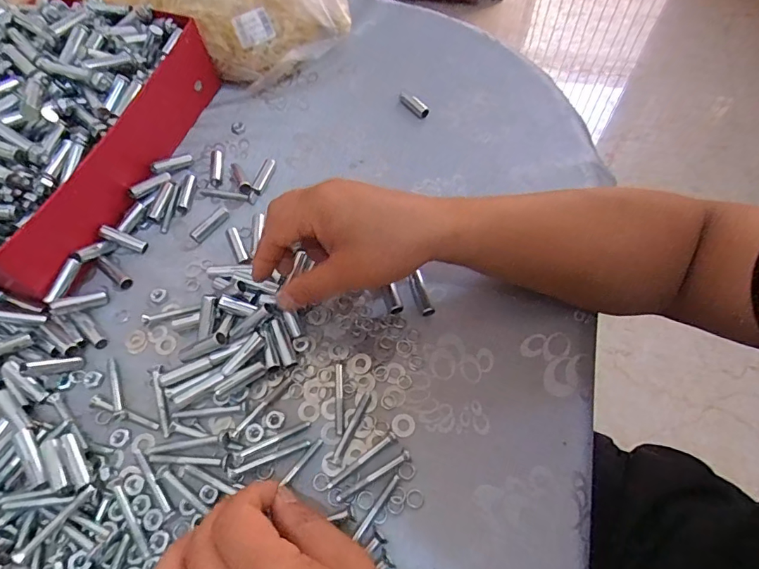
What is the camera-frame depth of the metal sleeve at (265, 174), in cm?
44.8
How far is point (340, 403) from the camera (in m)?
0.336
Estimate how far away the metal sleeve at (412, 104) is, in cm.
49.3
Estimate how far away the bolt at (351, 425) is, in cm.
32.8
